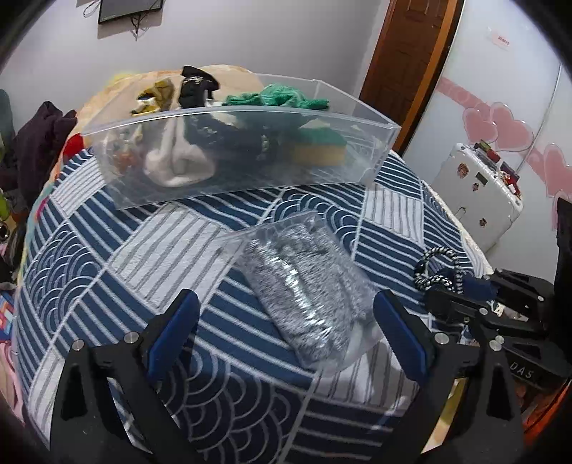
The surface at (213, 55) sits 104.8 centimeters from the camera.
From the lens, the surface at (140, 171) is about 12.2 centimeters away.
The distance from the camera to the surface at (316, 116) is 13.9 centimeters.
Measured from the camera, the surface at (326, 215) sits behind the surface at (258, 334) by 7.1 centimeters.
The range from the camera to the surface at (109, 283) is 10.2 centimeters.
